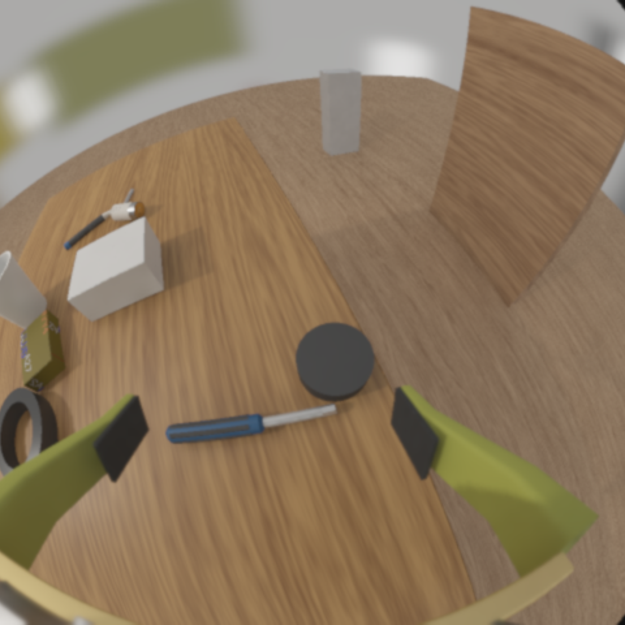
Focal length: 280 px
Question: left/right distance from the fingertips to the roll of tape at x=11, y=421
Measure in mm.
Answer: left: 314 millimetres

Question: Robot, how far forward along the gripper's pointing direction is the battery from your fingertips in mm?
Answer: about 280 millimetres

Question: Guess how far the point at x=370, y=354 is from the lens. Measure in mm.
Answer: about 198 millimetres

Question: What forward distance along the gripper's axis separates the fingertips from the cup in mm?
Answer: about 143 millimetres

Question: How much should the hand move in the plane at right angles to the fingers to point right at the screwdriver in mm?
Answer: left: 25 millimetres, down: 62 millimetres

